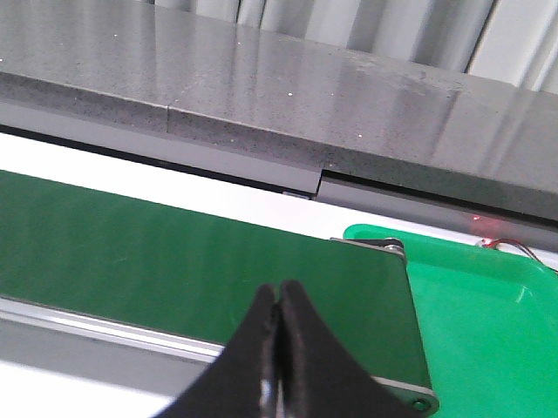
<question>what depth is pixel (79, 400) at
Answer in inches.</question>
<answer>Roughly 12.7 in</answer>
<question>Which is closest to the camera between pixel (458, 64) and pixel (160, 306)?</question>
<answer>Pixel (160, 306)</answer>
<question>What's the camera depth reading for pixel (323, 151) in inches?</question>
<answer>Roughly 22.7 in</answer>
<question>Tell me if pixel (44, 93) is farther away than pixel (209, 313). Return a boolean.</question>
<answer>True</answer>
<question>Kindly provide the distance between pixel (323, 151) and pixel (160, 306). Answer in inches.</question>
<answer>Roughly 12.9 in</answer>
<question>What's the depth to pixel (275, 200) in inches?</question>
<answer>Roughly 23.8 in</answer>
